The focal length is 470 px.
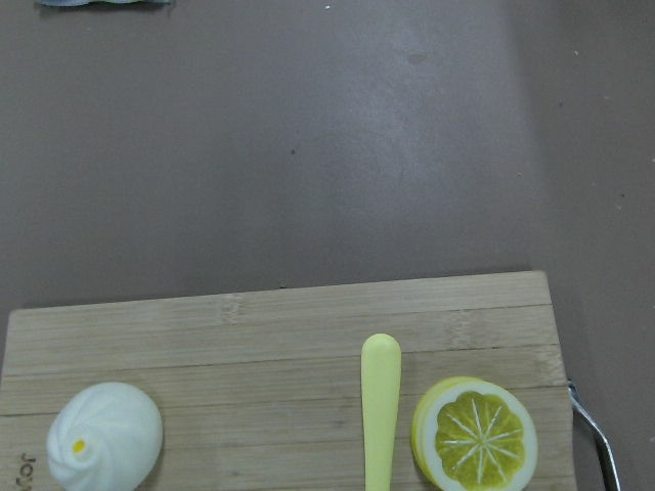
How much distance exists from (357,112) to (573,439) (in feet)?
0.80

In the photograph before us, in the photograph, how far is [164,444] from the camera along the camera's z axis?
10.57 inches

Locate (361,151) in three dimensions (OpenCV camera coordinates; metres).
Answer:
(0.023, -0.064, 0.327)

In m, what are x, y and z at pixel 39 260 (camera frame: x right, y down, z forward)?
(-0.198, 0.011, 0.324)

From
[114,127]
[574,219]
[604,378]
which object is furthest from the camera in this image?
[114,127]

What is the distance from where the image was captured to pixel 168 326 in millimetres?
288

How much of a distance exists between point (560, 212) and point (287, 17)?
0.24 m

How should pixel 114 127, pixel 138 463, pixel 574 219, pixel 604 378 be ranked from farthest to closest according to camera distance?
pixel 114 127
pixel 574 219
pixel 604 378
pixel 138 463

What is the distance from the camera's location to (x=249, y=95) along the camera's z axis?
34.7cm

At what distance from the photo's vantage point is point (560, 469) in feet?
0.81

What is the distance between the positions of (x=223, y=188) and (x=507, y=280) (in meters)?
0.19

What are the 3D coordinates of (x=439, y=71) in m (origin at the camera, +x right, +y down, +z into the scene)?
(0.080, -0.124, 0.340)

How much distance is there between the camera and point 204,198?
12.86 inches

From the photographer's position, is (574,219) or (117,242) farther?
(117,242)

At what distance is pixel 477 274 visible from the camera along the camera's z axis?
280 mm

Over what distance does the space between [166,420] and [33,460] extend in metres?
0.08

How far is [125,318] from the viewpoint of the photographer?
0.29 meters

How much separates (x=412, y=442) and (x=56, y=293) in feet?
0.81

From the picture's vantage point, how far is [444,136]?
32.5 centimetres

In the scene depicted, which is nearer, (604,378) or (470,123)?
(604,378)

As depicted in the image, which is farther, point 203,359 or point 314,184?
point 314,184

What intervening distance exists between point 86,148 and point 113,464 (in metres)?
0.22

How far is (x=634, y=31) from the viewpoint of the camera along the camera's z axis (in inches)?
13.19
